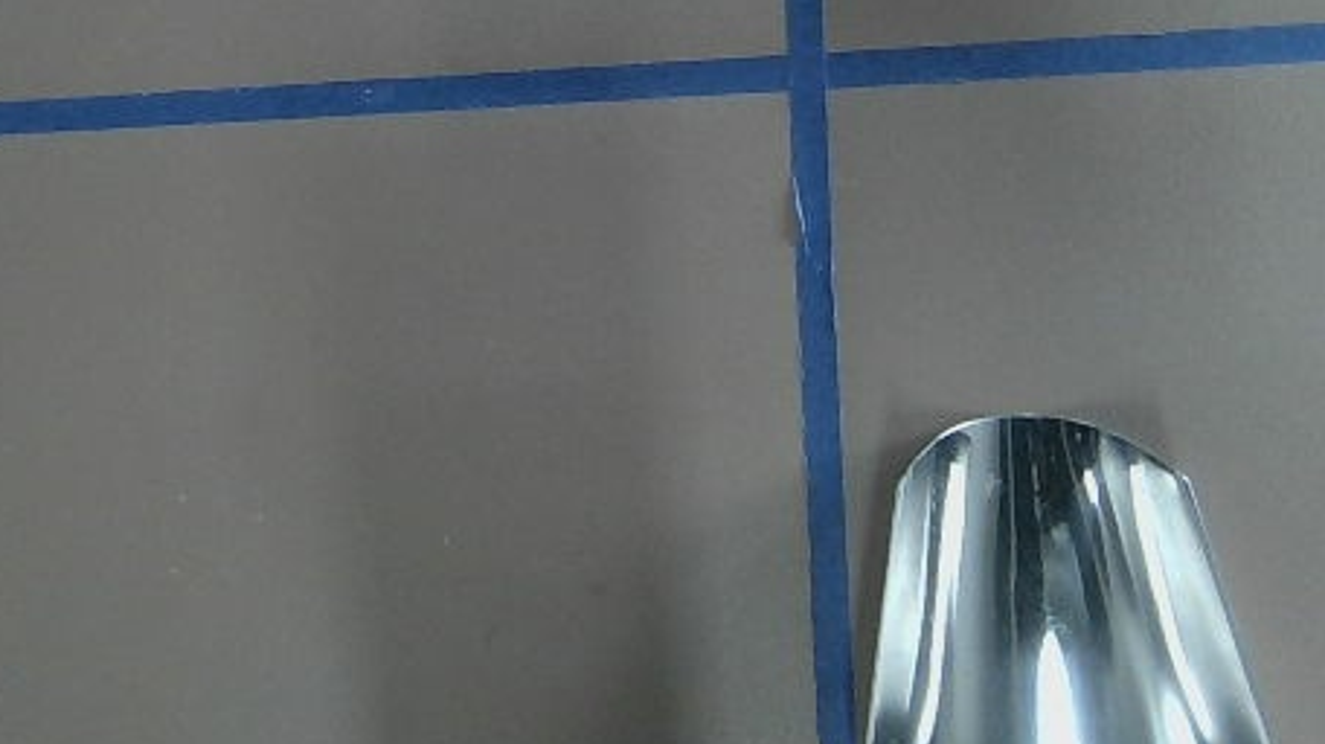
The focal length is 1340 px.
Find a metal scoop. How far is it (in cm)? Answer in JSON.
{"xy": [1064, 725], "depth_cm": 32.9}
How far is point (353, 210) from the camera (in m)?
0.381
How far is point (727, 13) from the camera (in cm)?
36.9
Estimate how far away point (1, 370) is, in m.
0.393
